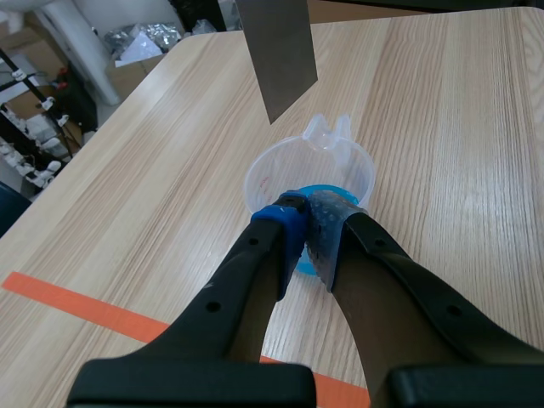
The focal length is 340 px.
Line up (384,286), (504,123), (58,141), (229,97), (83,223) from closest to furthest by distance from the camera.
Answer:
(384,286) < (504,123) < (83,223) < (229,97) < (58,141)

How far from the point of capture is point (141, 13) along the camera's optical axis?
2.137m

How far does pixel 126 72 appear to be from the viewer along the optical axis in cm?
200.2

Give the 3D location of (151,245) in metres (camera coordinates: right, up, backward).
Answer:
(-0.128, -0.037, -0.348)

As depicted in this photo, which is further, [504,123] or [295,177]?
[504,123]

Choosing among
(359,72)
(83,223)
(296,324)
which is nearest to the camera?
(296,324)

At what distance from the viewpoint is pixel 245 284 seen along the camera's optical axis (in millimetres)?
73

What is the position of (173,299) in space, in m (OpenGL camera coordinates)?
(-0.091, -0.081, -0.302)

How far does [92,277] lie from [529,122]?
46.8cm

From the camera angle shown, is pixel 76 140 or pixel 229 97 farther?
pixel 76 140

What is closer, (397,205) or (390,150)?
(397,205)

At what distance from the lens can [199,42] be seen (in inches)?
25.16

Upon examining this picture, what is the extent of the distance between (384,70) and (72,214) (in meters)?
0.440

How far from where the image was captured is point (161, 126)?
0.485 m

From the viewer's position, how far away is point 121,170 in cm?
44.2

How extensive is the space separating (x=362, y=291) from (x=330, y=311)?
18.1 cm

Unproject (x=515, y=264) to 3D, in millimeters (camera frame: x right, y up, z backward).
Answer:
(181, -41, -249)

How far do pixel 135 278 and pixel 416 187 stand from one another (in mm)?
284

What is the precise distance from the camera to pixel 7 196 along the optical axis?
50.8cm

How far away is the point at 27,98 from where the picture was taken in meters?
1.794

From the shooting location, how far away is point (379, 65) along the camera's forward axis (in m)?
0.450

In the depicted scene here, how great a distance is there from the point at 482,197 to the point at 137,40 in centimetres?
228.0

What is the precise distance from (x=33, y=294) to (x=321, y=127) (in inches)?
13.22
